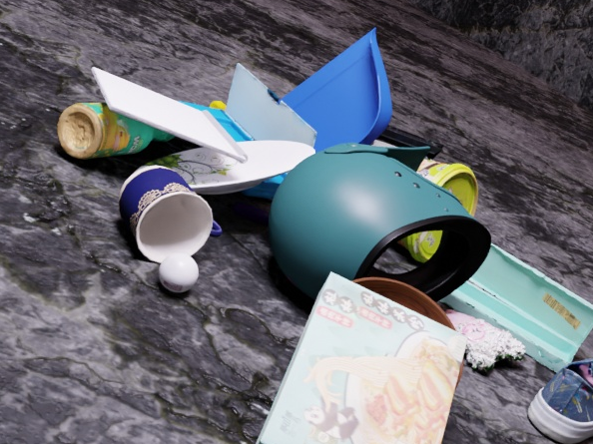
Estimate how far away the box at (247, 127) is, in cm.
131.1
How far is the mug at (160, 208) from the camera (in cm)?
100.6
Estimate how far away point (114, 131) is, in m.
1.153
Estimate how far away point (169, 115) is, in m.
1.173
